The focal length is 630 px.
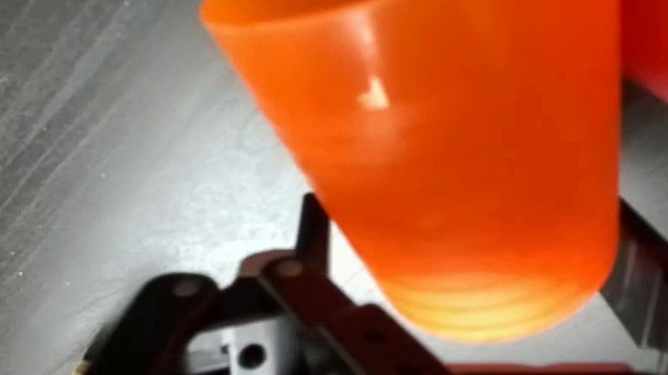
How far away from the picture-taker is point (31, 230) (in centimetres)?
20.5

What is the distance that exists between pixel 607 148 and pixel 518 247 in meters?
0.025

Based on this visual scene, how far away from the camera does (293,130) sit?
111 mm

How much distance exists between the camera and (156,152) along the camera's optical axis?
7.37 inches

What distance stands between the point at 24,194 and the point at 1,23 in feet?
0.178

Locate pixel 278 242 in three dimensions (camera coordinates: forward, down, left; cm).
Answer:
(19.7, 1.7, 1.7)

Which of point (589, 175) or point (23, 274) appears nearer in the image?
point (589, 175)

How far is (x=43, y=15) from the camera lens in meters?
0.171

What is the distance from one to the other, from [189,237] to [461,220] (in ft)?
0.370

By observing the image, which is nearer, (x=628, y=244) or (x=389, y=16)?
(x=389, y=16)

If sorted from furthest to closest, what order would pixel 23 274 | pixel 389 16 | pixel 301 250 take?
pixel 23 274
pixel 301 250
pixel 389 16

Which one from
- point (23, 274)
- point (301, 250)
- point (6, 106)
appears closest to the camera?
point (301, 250)

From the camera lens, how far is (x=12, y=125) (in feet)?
0.615

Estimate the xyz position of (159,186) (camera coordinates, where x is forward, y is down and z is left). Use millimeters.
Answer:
(192, 0, 53)

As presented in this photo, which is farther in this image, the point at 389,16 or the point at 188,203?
the point at 188,203

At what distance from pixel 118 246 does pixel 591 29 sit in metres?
0.160

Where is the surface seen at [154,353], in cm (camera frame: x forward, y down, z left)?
(9.8, 2.5, 2.8)

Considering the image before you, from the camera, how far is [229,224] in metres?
0.196

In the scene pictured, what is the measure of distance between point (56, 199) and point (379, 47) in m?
0.146

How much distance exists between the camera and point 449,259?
0.385 feet

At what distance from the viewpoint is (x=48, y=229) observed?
0.668ft

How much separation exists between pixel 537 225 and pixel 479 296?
1.9 centimetres

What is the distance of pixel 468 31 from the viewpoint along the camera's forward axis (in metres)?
0.086
